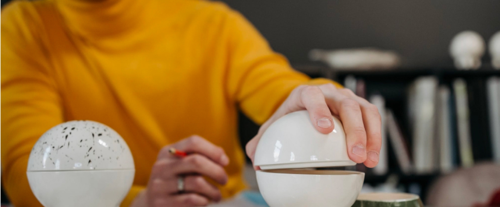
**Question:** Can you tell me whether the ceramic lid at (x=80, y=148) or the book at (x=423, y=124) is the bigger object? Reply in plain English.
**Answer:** Probably the book.

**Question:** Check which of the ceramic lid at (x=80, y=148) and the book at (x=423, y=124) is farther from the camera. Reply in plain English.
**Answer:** Farther: the book

